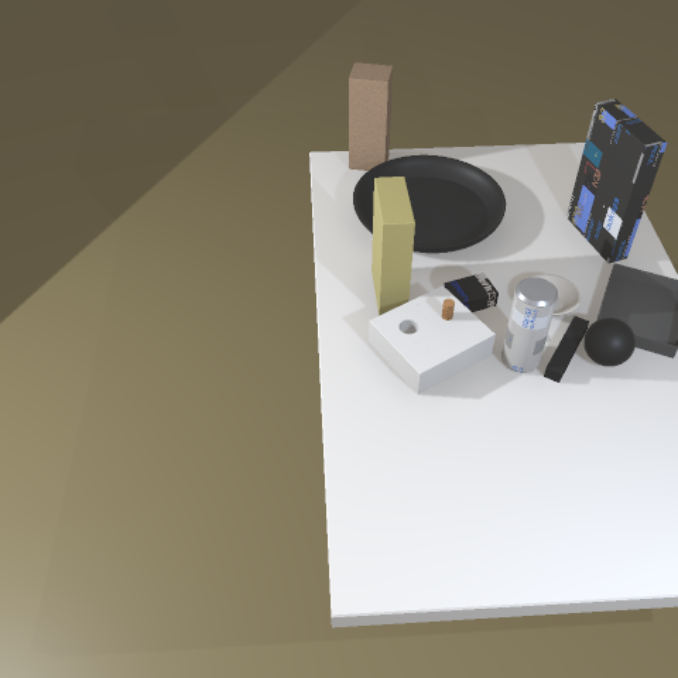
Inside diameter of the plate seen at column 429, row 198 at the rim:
24.5 cm
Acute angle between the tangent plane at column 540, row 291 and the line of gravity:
90°
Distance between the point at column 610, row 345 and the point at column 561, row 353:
6.7 cm
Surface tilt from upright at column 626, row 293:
90°
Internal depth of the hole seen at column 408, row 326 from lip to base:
1.6 cm
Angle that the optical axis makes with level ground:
47°
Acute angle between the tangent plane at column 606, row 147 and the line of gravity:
0°
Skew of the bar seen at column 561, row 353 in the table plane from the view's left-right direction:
59°
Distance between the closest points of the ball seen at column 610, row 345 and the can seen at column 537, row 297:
5.6 cm
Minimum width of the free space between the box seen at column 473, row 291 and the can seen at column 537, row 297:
7.9 cm
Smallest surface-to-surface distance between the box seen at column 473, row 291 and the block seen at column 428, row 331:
0.6 cm
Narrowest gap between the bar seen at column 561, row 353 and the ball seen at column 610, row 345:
0.7 cm
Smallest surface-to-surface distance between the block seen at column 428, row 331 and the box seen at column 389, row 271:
0.9 cm
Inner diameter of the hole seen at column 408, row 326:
2.7 cm
